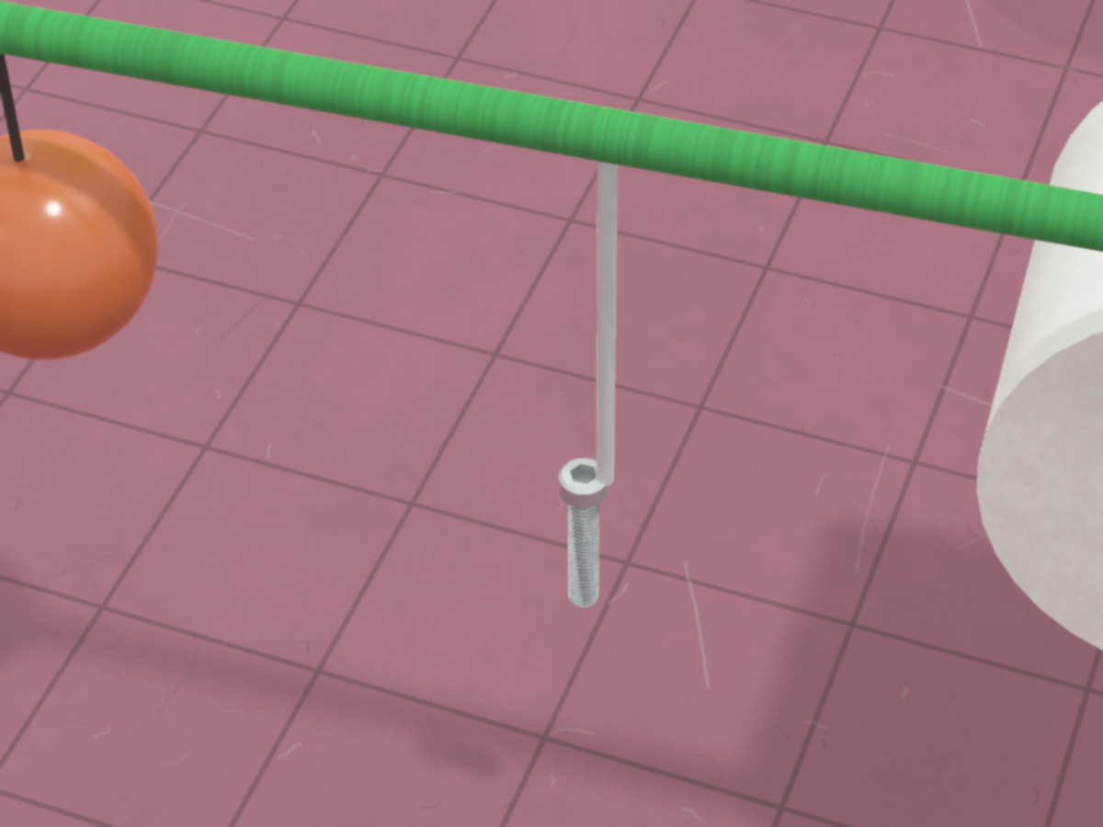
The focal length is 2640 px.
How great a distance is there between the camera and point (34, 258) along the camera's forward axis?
47.1cm

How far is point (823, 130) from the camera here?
0.725 metres

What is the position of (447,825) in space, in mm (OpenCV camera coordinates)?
(-22, 88, 562)

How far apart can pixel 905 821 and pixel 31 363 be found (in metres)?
0.250

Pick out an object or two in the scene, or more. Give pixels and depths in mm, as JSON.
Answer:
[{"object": "bolt", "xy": [583, 527], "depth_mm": 498}]

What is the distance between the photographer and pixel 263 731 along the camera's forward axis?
1.905 ft

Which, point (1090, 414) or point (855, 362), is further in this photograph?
point (855, 362)

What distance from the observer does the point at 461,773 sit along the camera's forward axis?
57.2 centimetres

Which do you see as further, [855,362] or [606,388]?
[855,362]

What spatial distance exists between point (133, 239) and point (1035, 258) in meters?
0.165

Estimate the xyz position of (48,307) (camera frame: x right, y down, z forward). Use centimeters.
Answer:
(-9.1, -1.9, 47.5)

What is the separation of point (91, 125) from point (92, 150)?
25.1 centimetres

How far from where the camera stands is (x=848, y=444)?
0.640 m

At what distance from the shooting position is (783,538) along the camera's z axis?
61.9 centimetres

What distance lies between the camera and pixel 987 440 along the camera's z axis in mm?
454

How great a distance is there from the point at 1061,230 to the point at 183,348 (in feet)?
1.004

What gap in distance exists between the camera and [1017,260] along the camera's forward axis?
2.252 ft
